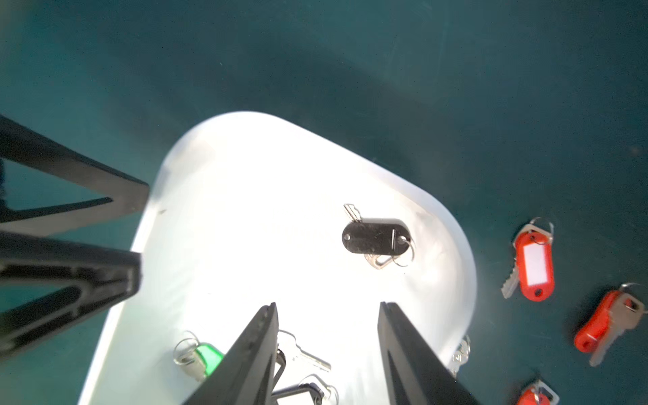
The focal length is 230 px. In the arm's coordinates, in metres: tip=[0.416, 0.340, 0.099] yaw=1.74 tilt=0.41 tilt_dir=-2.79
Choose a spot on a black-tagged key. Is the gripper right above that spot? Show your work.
Black-tagged key: pixel (375, 236)
Spot straight below the gripper: (336, 263)
Gap right in the picture ≈ 0.027 m
Gap up in the picture ≈ 0.022 m
Picture right, in the arm's axes = (cos(yaw), sin(yaw)) = (cos(1.74), sin(1.74)) = (-0.168, 0.986)
Picture up, in the arm's axes = (-sin(yaw), cos(yaw)) = (-0.986, -0.168)
Move = gap right × picture right + gap up × picture up = 0.027 × (-0.168, 0.986) + 0.022 × (-0.986, -0.168) = (-0.026, 0.023) m
Target = tip + move = (0.416, 0.340) + (-0.026, 0.023) = (0.390, 0.363) m
Length of the move = √((-0.026)² + 0.023²) = 0.035 m
Lined up (within 0.02 m)? 0.035 ≥ 0.02, so no
